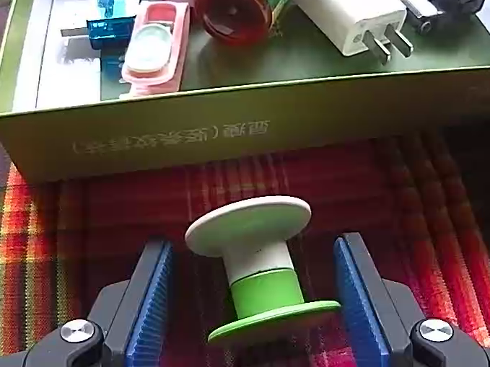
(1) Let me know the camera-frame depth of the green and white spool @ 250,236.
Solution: 0.111 m
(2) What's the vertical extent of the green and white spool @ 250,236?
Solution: 0.031 m
